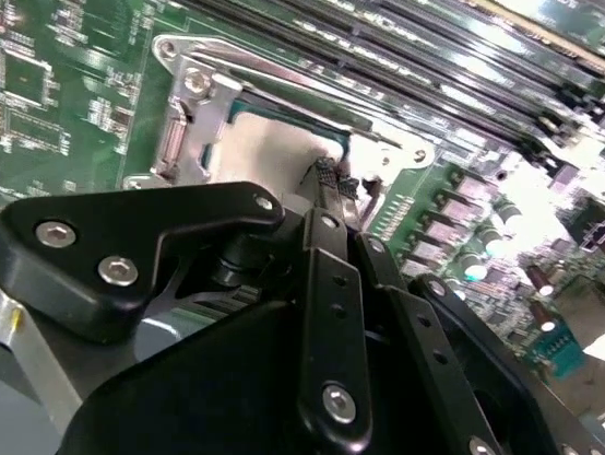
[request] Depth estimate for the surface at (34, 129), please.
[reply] 15.8 cm.
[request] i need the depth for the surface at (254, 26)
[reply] 13.3 cm.
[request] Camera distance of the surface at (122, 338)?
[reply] 7.2 cm.
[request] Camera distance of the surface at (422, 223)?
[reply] 17.4 cm.
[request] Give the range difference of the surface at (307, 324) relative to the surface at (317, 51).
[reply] -6.2 cm.
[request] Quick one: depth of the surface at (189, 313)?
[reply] 20.5 cm.
